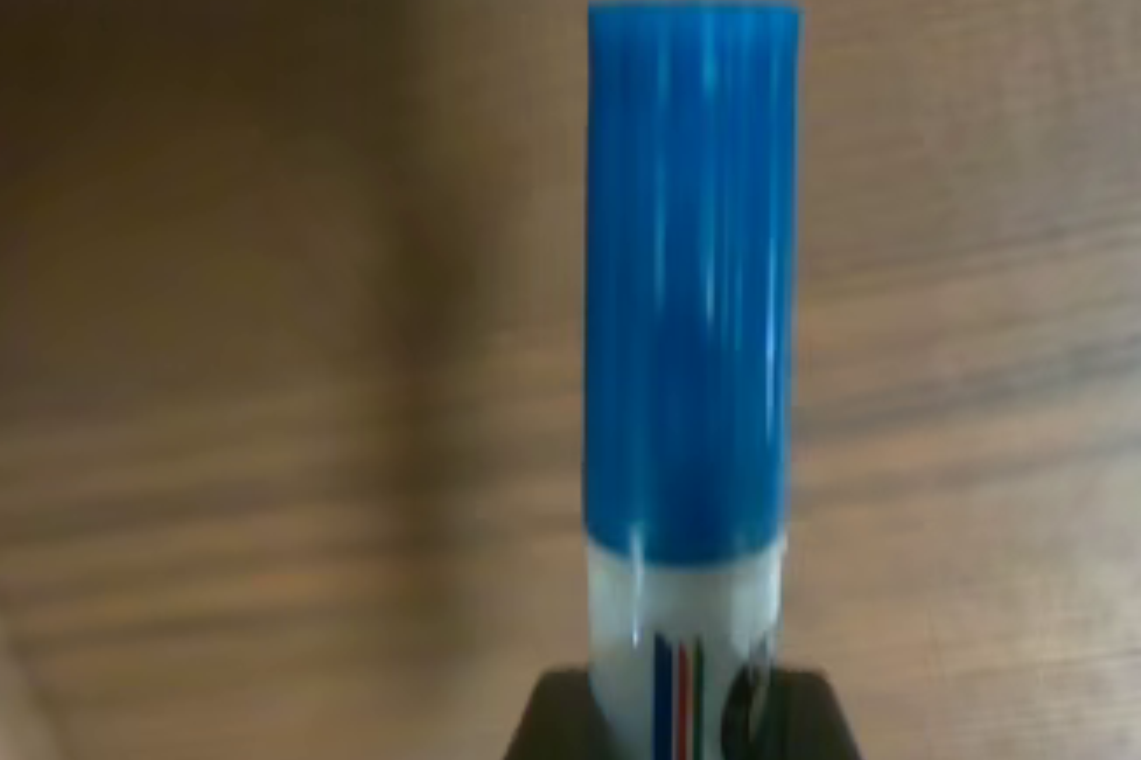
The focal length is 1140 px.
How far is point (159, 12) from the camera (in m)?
0.15
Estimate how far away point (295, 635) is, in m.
0.18
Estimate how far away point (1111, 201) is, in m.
0.14
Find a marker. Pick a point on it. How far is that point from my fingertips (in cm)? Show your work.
Where the fingertips would meet: pixel (687, 722), depth ≈ 9.5 cm
Marker: pixel (687, 215), depth ≈ 7.8 cm
Ahead = object depth - fingertip depth = 7.8 - 9.5 = -1.7 cm
Right of the fingertips ≈ 0.0 cm
Down from the fingertips ≈ -4.1 cm
Straight-line distance = sqrt(ahead^2 + right^2 + down^2) = sqrt((-1.7)^2 + 0.0^2 + (-4.1)^2) = 4.4 cm
